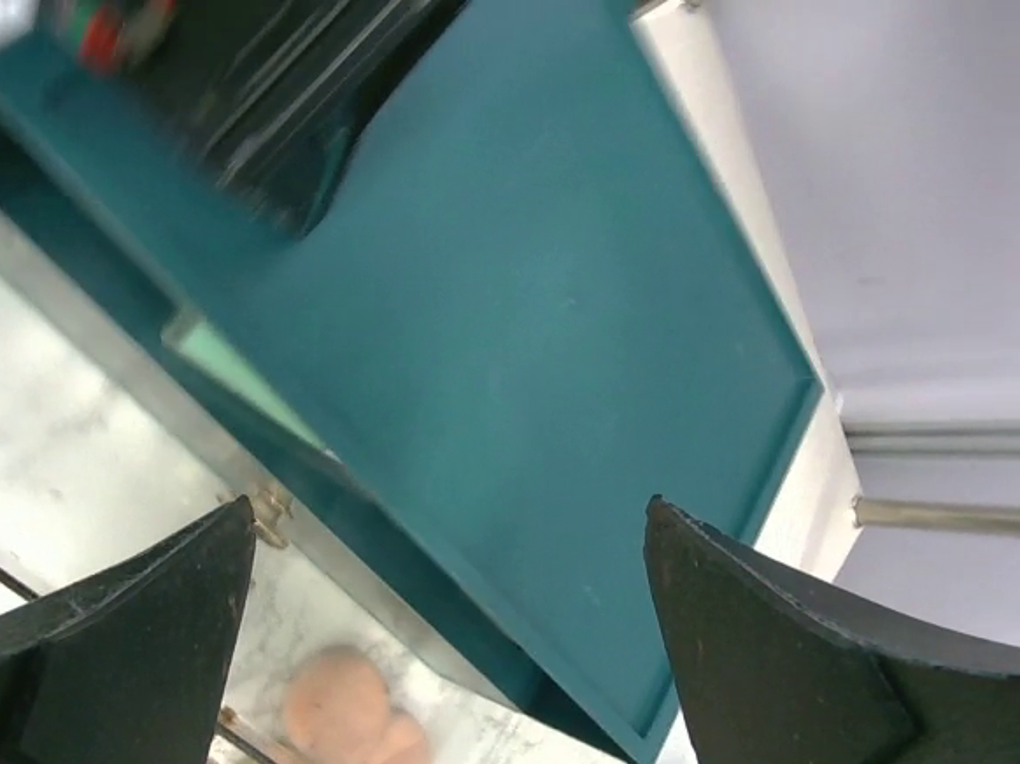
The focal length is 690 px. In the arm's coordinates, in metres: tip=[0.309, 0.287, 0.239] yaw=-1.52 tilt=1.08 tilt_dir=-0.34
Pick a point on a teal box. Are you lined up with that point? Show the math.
Teal box: at (531, 333)
Going straight down, the gripper lands at: (178, 499)
Gap right in the picture ≈ 0.084 m
Gap up in the picture ≈ 0.063 m
Picture right, in the arm's axes = (cos(yaw), sin(yaw)) = (cos(-1.52), sin(-1.52)) = (0.051, -0.999)
Picture up, in the arm's axes = (-sin(yaw), cos(yaw)) = (0.999, 0.051)
Move = gap right * picture right + gap up * picture up = 0.084 * (0.051, -0.999) + 0.063 * (0.999, 0.051) = (0.067, -0.081) m
Target = tip + move = (0.309, 0.287) + (0.067, -0.081) = (0.376, 0.206) m
Distance to move = sqrt(0.067^2 + (-0.081)^2) = 0.105 m
Lined up (within 0.02 m)? 0.105 >= 0.02, so no
